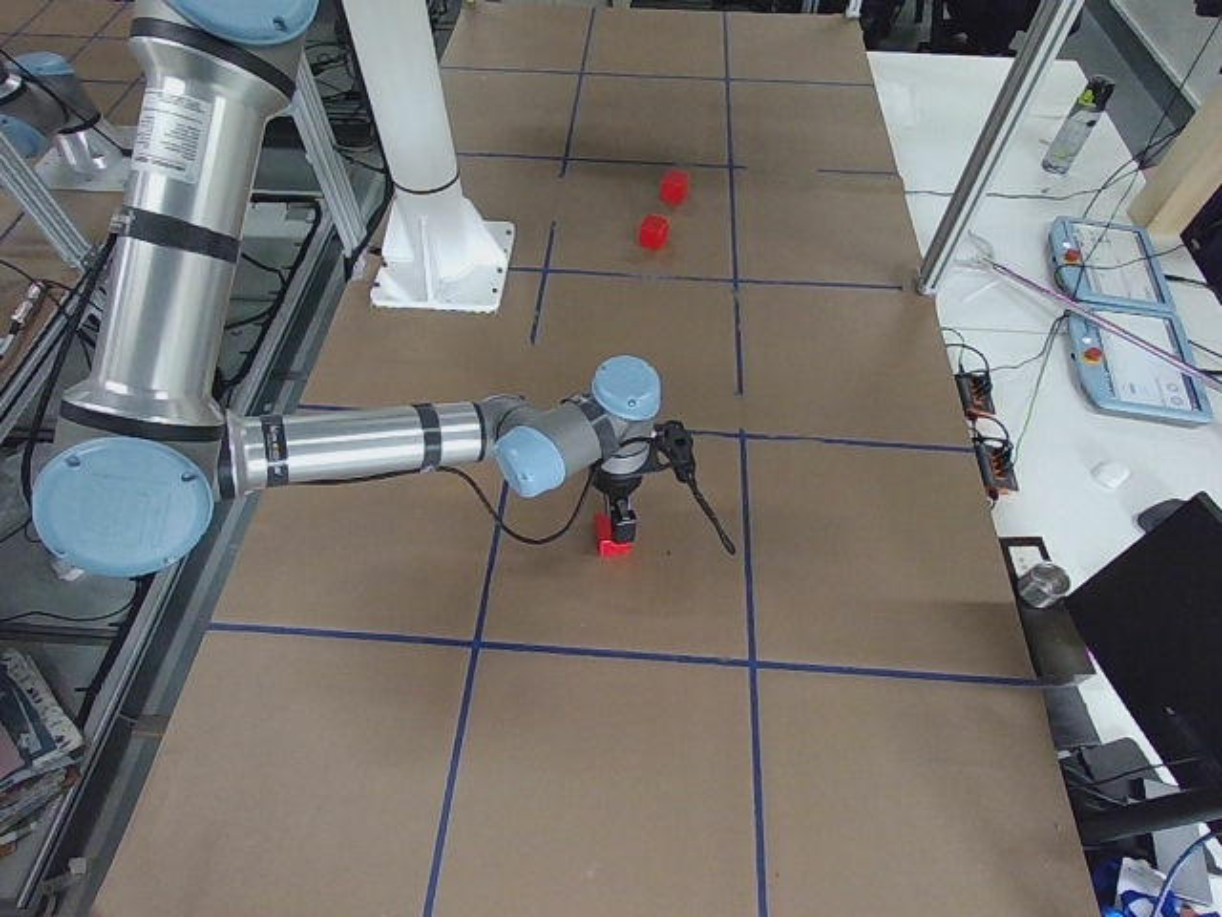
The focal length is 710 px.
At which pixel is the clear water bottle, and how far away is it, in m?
(1075, 130), 1.784 m
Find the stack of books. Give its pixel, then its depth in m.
(41, 751), 1.522 m
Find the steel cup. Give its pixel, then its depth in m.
(1043, 585), 1.085 m
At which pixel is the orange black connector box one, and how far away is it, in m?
(974, 386), 1.387 m
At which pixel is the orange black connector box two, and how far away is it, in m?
(993, 453), 1.297 m
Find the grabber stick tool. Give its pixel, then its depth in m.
(1190, 363), 1.419 m
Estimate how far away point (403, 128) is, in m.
1.18
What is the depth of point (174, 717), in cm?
96.4
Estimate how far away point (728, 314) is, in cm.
140.3
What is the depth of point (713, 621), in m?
1.04
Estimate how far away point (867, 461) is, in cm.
121.1
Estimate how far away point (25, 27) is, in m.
2.15
